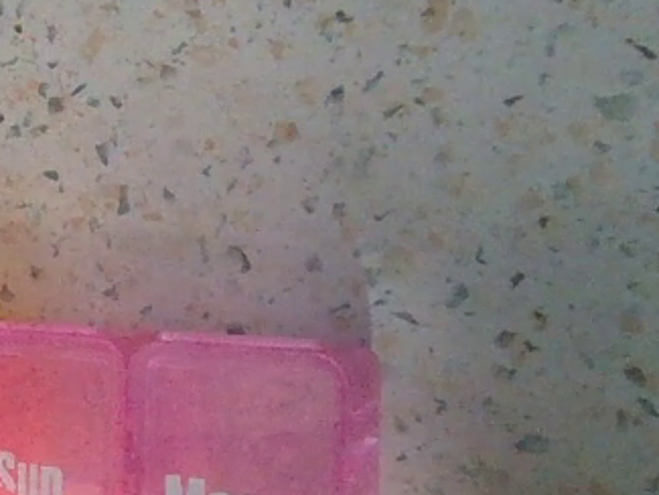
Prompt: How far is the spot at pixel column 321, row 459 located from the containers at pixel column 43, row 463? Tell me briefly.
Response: Close to 3.7 cm.

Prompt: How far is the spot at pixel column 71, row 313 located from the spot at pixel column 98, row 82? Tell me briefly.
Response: Close to 3.8 cm.

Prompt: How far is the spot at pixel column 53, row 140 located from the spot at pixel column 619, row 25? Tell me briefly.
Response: Close to 8.4 cm.

